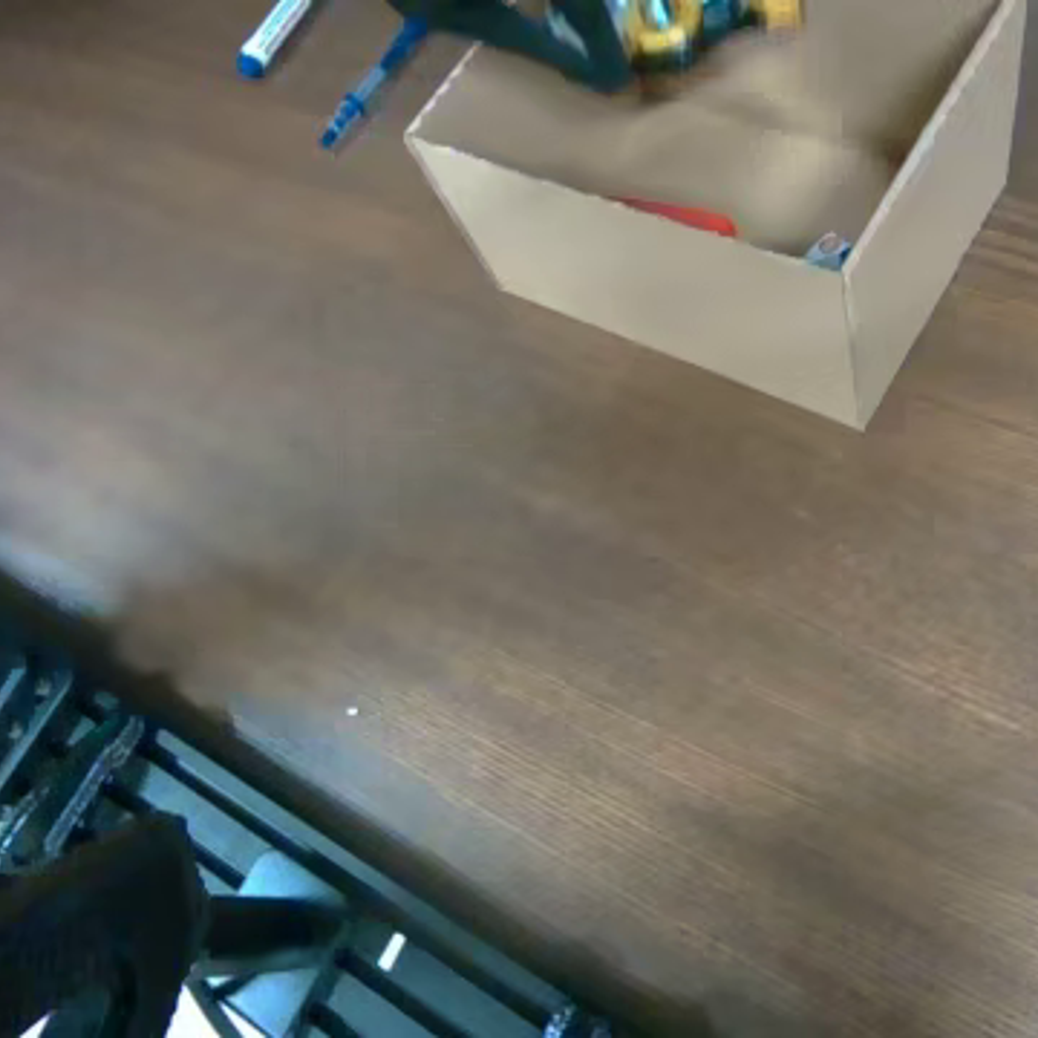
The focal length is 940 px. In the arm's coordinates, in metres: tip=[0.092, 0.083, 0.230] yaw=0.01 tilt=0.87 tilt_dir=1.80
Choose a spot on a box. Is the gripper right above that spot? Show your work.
Box: pixel (834, 128)
Spot straight below the gripper: (832, 905)
Offset right in the image ≈ 0.025 m
Offset up in the image ≈ 0.330 m
Image right, in the arm's axes = (cos(yaw), sin(yaw)) = (cos(0.01), sin(0.01)) = (1.000, 0.010)
Image up, in the arm's axes = (-sin(yaw), cos(yaw)) = (-0.010, 1.000)
Move = offset right × image right + offset up × image up = 0.025 × (1.000, 0.010) + 0.330 × (-0.010, 1.000) = (0.022, 0.330) m
Goal = tip + move = (0.092, 0.083) + (0.022, 0.330) = (0.114, 0.413) m
Length of the move = √(0.022² + 0.330²) = 0.331 m
Lined up (within 0.02 m)? 0.331 ≥ 0.02, so no
